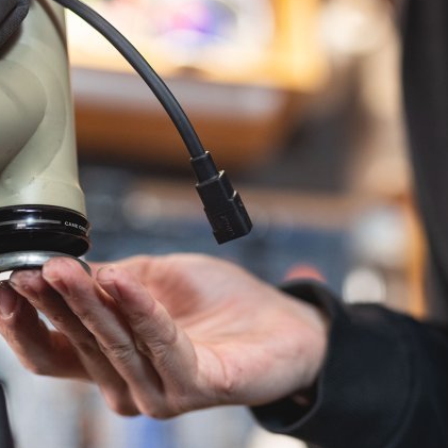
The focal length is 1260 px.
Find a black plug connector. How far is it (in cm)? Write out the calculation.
Location: (220, 201)
Edges: (199, 156), (237, 237)
Span in pixels = sqrt((237 - 199)^2 + (237 - 156)^2) = 89 px
Real span: about 3.7 cm
Depth = focal length * real span / span in pixels = 1260 * 3.7 / 89 = 52.4 cm
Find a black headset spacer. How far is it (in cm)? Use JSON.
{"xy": [21, 232], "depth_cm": 49.4}
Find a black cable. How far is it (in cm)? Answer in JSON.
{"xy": [200, 159], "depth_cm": 51.9}
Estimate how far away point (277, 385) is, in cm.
64.5
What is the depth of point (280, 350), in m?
0.65
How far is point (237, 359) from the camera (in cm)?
62.0
